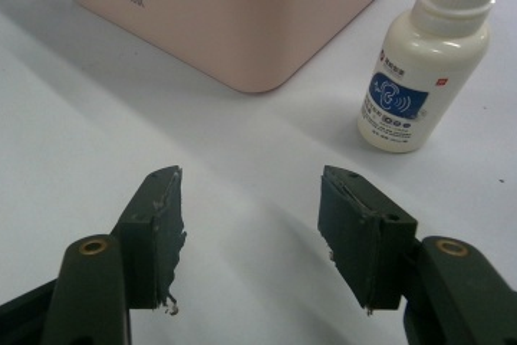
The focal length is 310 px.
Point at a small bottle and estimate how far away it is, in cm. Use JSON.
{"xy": [437, 36], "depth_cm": 9.5}
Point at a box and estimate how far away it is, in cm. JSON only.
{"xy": [247, 39], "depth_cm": 13.6}
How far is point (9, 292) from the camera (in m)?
0.12
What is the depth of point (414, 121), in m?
0.12
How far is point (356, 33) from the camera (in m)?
0.18
